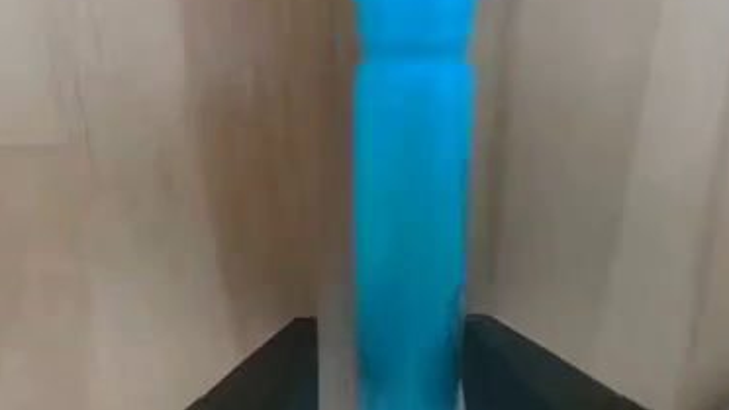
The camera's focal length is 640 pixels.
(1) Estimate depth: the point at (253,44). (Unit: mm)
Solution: 98 millimetres
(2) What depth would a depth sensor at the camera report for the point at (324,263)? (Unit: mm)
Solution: 110 millimetres
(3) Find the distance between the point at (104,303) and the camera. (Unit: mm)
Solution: 109 millimetres
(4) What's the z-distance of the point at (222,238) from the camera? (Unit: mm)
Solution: 107 millimetres
